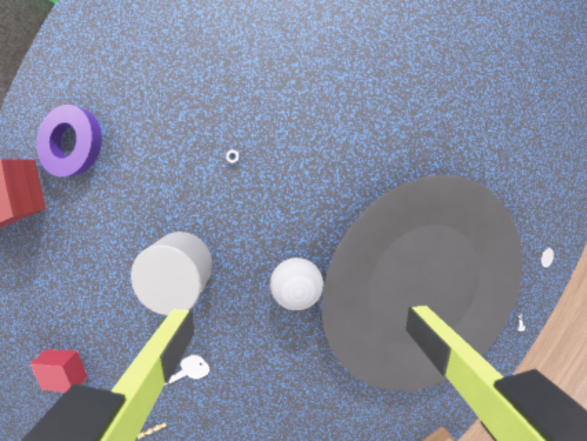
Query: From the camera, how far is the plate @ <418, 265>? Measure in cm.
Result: The picture puts the plate @ <418, 265> at a depth of 28.8 cm.
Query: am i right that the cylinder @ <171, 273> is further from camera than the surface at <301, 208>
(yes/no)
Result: No.
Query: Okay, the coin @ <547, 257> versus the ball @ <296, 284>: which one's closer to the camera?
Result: Comparing the coin @ <547, 257> with the ball @ <296, 284>, the nearer to the camera is the ball.
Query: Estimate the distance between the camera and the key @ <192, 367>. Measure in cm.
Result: In this image, the depth of the key @ <192, 367> is roughly 28.7 cm.
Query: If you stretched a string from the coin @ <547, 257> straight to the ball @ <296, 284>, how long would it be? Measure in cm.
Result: The segment joining the coin @ <547, 257> and the ball @ <296, 284> has a length of 30.5 cm.
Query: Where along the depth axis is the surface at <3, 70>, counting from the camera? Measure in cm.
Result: Seen from the camera, the surface at <3, 70> lies at a depth of 32.2 cm.
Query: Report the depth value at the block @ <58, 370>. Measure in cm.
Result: In camera coordinates, the block @ <58, 370> has a depth of 24.6 cm.
